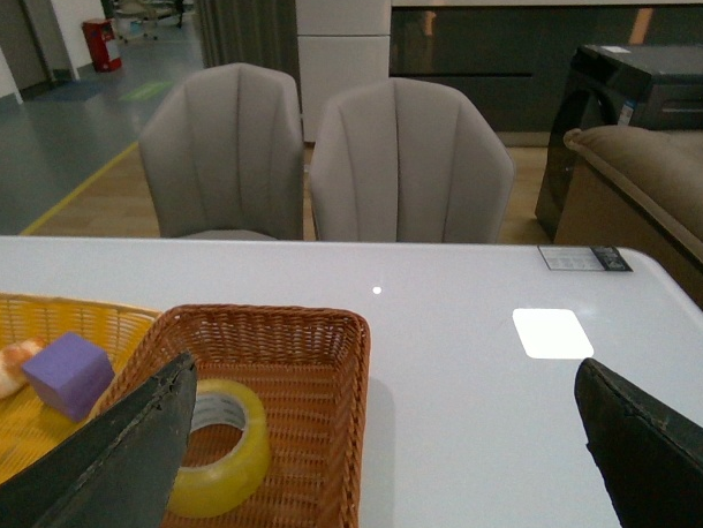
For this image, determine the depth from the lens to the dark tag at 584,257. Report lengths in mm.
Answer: Looking through the camera, the dark tag at 584,257 is about 785 mm away.
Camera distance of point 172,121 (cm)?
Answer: Relative to the camera, point 172,121 sits at a depth of 120.1 cm.
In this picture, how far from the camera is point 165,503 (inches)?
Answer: From the viewpoint of this photo, point 165,503 is 3.4 in away.
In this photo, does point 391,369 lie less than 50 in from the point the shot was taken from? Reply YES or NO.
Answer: YES
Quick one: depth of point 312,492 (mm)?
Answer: From the viewpoint of this photo, point 312,492 is 411 mm away.
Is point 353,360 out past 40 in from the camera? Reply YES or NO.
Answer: NO
